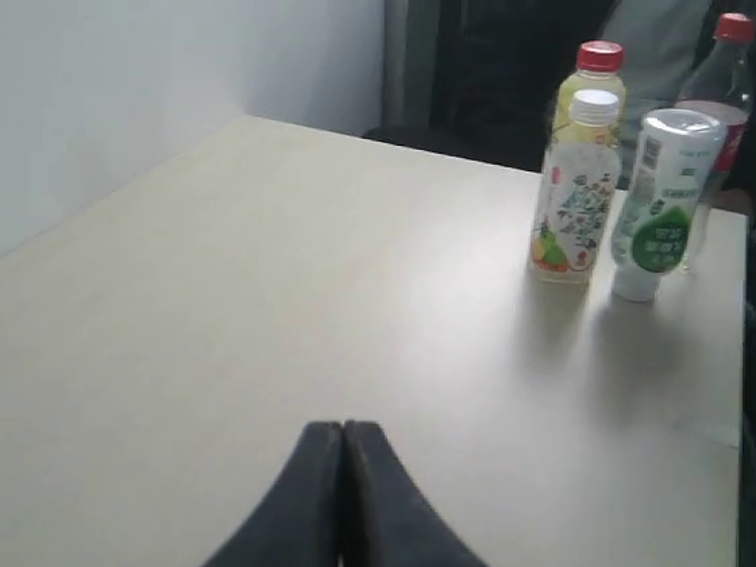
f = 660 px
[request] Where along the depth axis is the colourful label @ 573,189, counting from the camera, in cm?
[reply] 59.8cm
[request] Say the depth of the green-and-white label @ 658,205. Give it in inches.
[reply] 22.3in
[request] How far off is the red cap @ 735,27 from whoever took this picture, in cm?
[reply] 54.5cm
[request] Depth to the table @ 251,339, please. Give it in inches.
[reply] 23.9in
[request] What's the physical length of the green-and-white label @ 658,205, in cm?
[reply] 11.1cm
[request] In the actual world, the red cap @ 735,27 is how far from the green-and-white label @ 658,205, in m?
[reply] 0.153m
